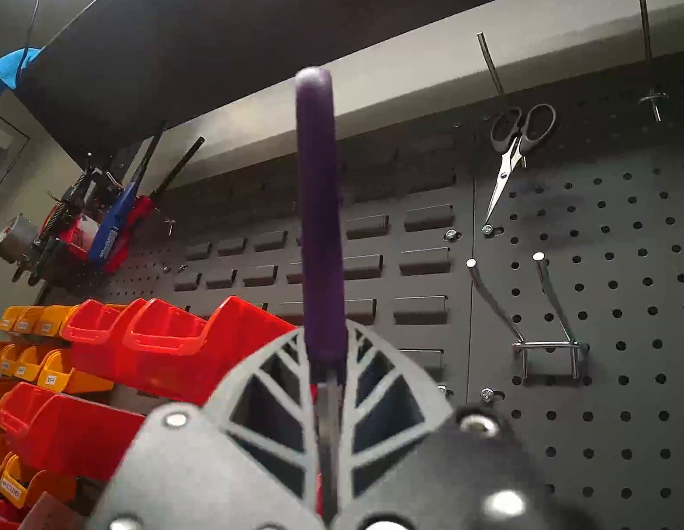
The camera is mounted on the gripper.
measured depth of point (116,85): 31.4 inches.
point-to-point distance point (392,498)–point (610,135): 16.9 inches.
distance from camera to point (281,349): 4.4 inches.
